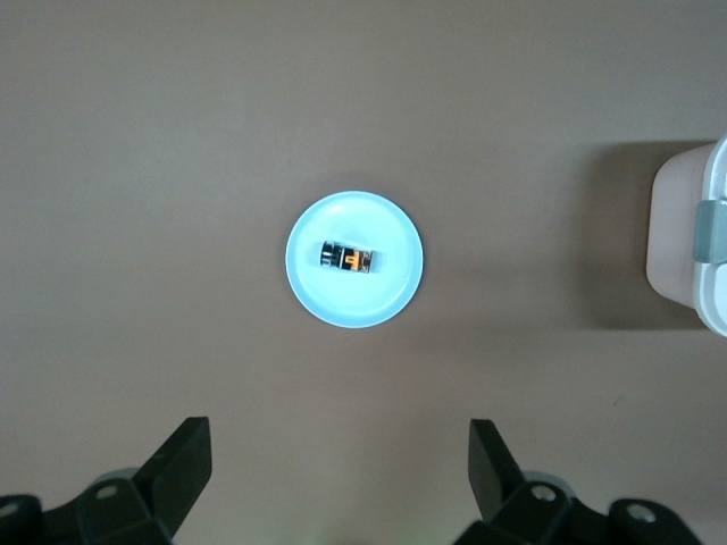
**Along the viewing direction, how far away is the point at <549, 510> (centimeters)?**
9.9

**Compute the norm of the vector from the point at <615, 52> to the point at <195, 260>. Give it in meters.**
0.626

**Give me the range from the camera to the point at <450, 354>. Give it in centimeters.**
63.2

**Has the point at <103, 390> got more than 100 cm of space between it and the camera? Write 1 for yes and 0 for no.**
0

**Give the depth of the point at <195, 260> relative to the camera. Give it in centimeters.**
62.0

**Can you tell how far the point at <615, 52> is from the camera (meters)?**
0.566

